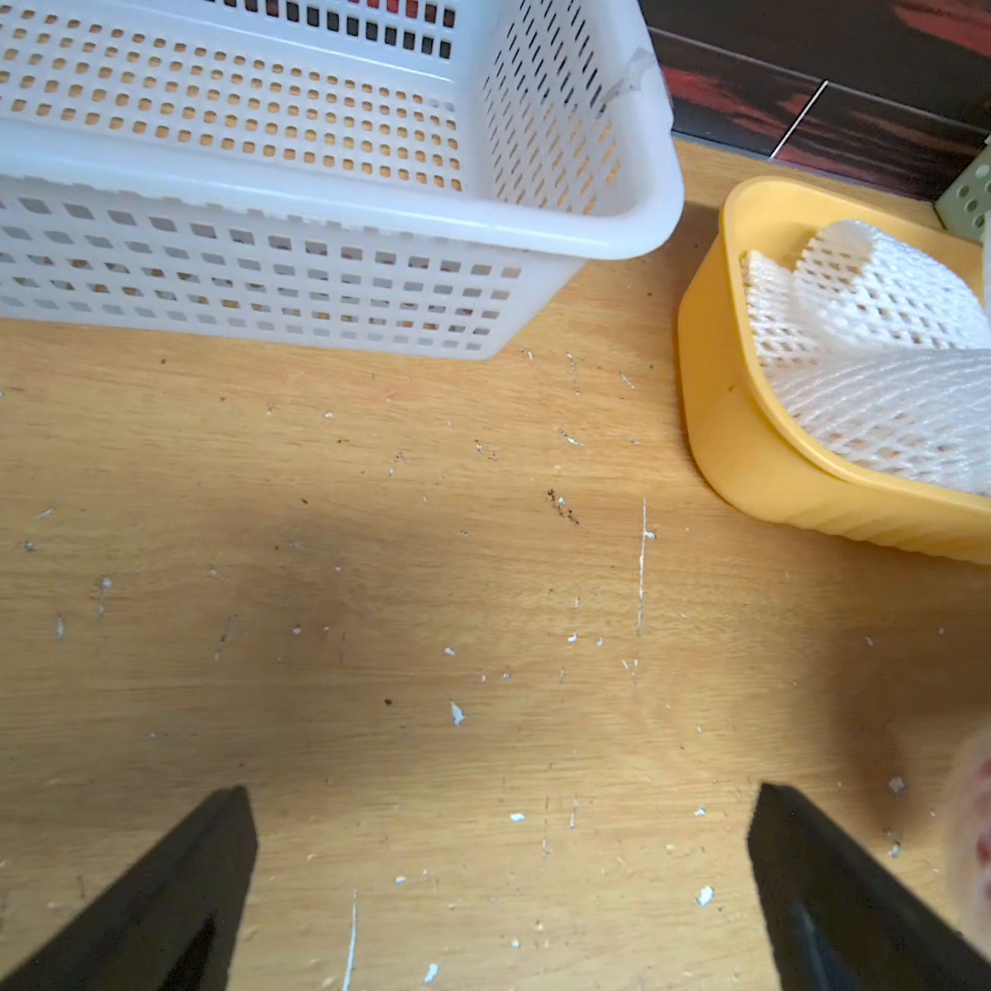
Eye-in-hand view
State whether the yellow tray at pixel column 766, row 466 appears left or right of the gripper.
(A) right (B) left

A

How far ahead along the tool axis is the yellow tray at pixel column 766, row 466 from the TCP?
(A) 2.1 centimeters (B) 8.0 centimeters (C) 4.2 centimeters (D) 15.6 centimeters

D

